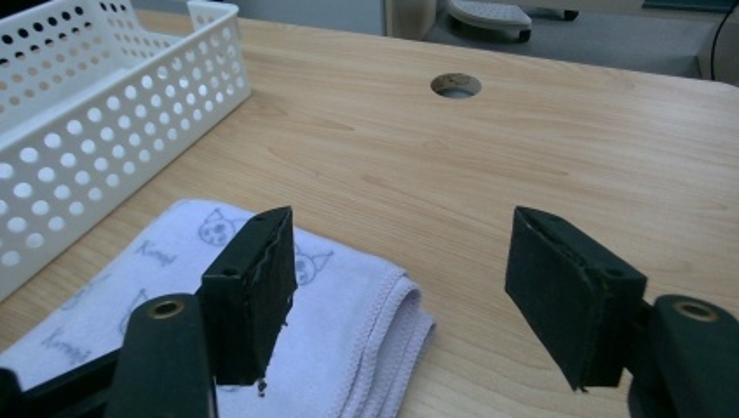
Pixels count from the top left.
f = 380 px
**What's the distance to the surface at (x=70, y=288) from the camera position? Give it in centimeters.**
About 23.7 centimeters.

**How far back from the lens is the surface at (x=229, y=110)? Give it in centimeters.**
About 35.6 centimeters from the camera.

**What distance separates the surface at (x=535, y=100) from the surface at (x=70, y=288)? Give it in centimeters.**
I'd say 38.9 centimeters.

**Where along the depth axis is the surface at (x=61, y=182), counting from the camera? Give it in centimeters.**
It's 24.0 centimeters away.

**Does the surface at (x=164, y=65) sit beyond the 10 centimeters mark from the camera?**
yes

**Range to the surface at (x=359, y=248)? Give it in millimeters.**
I'd estimate 243 millimeters.

